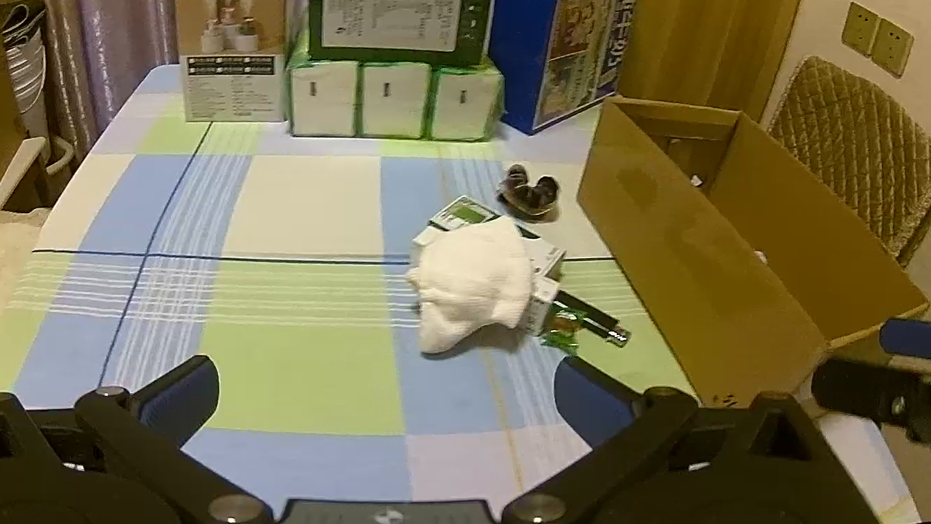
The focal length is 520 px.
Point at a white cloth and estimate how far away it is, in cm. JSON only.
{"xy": [472, 278], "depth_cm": 36.9}
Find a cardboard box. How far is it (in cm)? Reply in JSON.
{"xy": [753, 268], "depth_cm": 29.3}
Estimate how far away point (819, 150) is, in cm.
73.3
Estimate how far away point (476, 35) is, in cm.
55.9
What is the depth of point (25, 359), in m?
0.33
